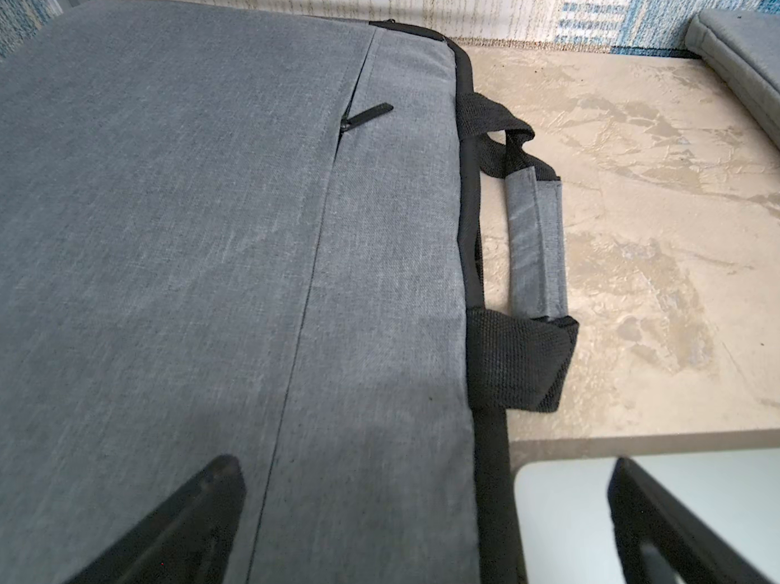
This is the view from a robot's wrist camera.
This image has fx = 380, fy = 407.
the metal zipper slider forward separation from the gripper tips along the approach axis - 17cm
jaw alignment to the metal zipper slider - 3cm left, 7cm up
